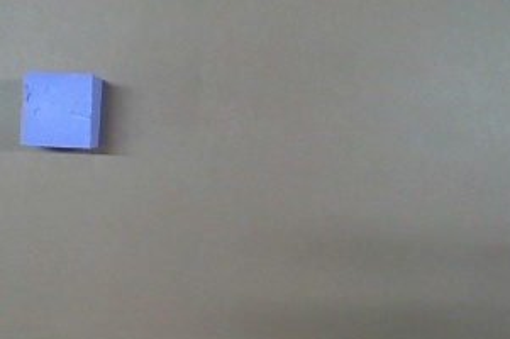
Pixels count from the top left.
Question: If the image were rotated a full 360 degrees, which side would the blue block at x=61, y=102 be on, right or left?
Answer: Left

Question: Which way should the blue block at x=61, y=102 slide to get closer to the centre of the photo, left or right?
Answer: Right

